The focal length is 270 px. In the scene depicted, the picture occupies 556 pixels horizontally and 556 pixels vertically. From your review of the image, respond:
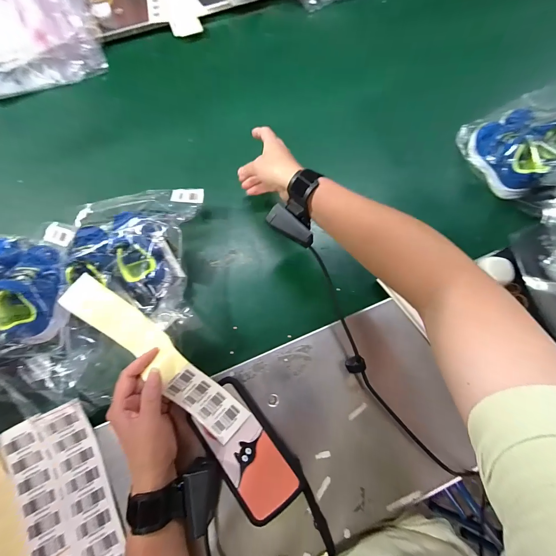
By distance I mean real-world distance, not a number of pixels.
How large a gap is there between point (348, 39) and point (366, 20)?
56 millimetres

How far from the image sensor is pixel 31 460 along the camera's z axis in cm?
34.4

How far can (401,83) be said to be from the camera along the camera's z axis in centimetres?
69.2

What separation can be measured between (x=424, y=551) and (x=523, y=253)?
40.7cm

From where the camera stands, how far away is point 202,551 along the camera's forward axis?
0.308 m

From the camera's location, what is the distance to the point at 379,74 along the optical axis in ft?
2.310

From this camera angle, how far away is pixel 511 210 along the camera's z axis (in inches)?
19.31

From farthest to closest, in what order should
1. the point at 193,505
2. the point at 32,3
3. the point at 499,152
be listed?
1. the point at 32,3
2. the point at 499,152
3. the point at 193,505

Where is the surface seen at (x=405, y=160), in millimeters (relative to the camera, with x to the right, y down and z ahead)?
(351, -323, 740)

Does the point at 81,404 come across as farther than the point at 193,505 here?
Yes

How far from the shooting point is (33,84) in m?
0.582

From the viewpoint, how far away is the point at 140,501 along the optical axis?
28.7 cm

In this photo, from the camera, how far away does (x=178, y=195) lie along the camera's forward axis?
45.2 cm

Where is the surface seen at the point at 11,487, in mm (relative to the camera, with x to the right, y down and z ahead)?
(-334, 263, 337)

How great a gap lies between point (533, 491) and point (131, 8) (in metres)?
1.025

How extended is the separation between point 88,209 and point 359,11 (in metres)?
0.787

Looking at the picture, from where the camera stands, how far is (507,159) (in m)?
0.465

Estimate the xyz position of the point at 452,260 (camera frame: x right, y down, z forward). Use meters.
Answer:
(0.163, -0.016, 0.251)

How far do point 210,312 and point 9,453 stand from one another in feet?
0.983

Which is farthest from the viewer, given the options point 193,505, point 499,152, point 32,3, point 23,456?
point 32,3

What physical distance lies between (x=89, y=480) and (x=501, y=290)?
51.3cm

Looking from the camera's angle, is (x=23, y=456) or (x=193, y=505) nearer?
(x=193, y=505)

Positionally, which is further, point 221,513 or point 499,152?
point 499,152
